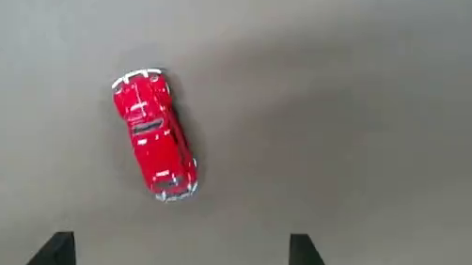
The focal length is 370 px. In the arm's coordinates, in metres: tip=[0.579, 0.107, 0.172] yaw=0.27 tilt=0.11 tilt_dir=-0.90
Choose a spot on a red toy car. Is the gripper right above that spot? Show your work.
Red toy car: pixel (140, 92)
Spot straight below the gripper: (188, 134)
Offset right in the picture ≈ -0.039 m
Offset up in the picture ≈ 0.040 m
Picture right, in the arm's axes = (cos(yaw), sin(yaw)) = (cos(0.27), sin(0.27)) = (0.964, 0.267)
Picture up, in the arm's axes = (-sin(yaw), cos(yaw)) = (-0.267, 0.964)
Move = offset right × picture right + offset up × picture up = -0.039 × (0.964, 0.267) + 0.040 × (-0.267, 0.964) = (-0.048, 0.028) m
New position = tip + move = (0.579, 0.107) + (-0.048, 0.028) = (0.531, 0.135) m
Length of the move = √((-0.048)² + 0.028²) = 0.056 m
Lined up (within 0.02 m)? 0.056 ≥ 0.02, so no
